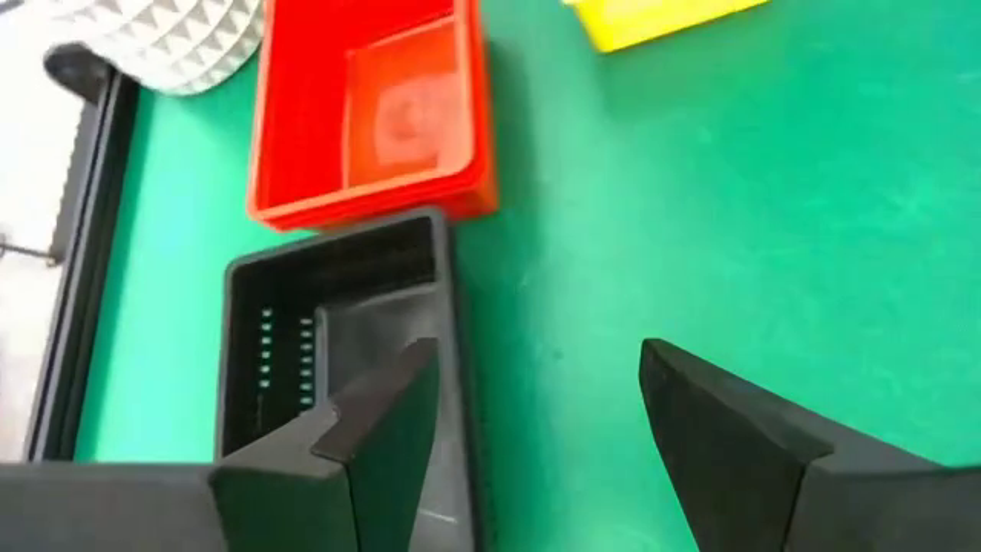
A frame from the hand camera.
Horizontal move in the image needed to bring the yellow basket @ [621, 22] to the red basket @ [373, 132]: left.
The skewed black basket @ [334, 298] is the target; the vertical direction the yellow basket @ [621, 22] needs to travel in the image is down.
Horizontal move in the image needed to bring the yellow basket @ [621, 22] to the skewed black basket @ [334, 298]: left.
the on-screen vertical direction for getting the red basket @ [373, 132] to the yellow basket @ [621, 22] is up
